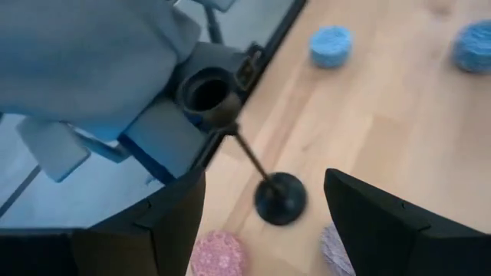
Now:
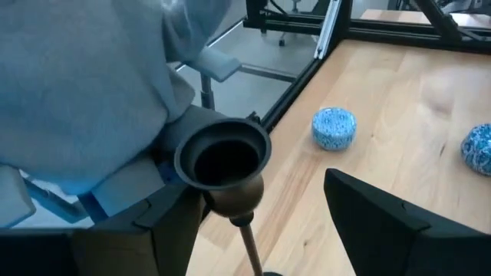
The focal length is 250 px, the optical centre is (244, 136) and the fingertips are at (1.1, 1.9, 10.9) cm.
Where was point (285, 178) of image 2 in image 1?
[287, 99]
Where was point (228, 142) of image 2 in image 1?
[212, 81]
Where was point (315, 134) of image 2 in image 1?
[313, 54]
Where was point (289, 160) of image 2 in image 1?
[290, 83]
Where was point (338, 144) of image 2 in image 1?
[334, 61]
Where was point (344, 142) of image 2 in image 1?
[339, 59]
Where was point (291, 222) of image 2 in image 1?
[293, 135]
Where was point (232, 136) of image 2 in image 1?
[214, 77]
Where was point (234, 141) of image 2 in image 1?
[216, 80]
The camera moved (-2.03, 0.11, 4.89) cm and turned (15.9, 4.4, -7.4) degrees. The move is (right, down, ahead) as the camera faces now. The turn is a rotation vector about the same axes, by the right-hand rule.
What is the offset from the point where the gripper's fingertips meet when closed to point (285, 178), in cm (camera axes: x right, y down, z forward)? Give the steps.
In image 1: (287, 99)
Lens distortion: small
With the camera's turn undone = (287, 99) rotated by (-15.9, -4.4, 7.4) degrees = (267, 173)
Shift in x = 267 - 285 = -18 px
Pixels from centre = 267 - 244 = 23 px
Depth = (focal length * move right - pixels from centre * move ahead) / shift = (250 * (-2.03) - 23 * 4.89) / (-18) = (-507.5 - 112.47) / (-18) = -619.97 / (-18) = 34.4 cm
Right of the camera = (x - centre x) * depth / focal length = (285 - 244) * 34.4 / 250 = 5.6 cm
Down from the camera = (y - centre y) * depth / focal length = (178 - 136) * 34.4 / 250 = 5.8 cm
Offset = (right, down, depth) - fingertips = (5.6, 5.8, 34.4) - (1.1, 1.9, 10.9) = (4.5, 3.9, 23.5) cm
Between the fingers? no
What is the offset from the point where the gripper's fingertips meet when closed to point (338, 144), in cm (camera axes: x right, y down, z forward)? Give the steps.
In image 1: (334, 61)
Lens distortion: small
With the camera's turn undone = (334, 61) rotated by (-15.9, -4.4, 7.4) degrees = (314, 143)
Shift in x = 314 - 338 = -24 px
Pixels from centre = 314 - 244 = 70 px
Depth = (focal length * move right - pixels from centre * move ahead) / shift = (250 * (-2.03) - 70 * 4.89) / (-24) = (-507.5 - 342.3) / (-24) = -849.8 / (-24) = 35.4 cm
Right of the camera = (x - centre x) * depth / focal length = (338 - 244) * 35.4 / 250 = 13.3 cm
Down from the camera = (y - centre y) * depth / focal length = (144 - 136) * 35.4 / 250 = 1.1 cm
Offset = (right, down, depth) - fingertips = (13.3, 1.1, 35.4) - (1.1, 1.9, 10.9) = (12.2, -0.8, 24.5) cm
Between the fingers? no
